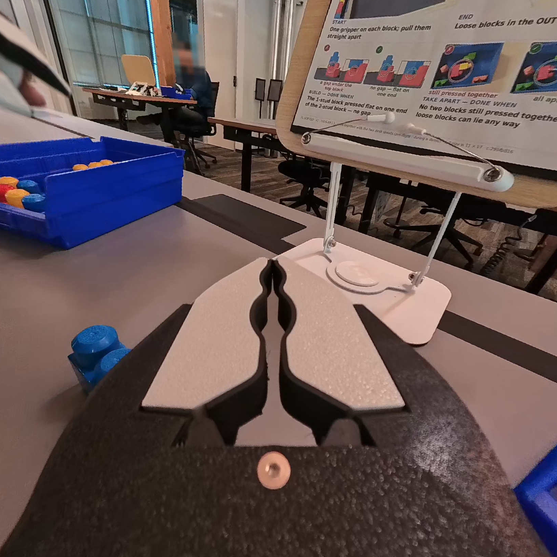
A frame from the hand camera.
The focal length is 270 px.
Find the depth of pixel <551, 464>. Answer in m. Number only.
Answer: 0.136
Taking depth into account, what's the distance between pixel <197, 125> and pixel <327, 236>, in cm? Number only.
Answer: 375.4
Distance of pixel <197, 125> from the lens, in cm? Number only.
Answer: 347.0
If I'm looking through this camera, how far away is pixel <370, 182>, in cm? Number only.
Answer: 162.9
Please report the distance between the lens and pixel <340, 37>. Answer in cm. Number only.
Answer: 30.8
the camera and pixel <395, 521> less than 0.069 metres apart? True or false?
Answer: true
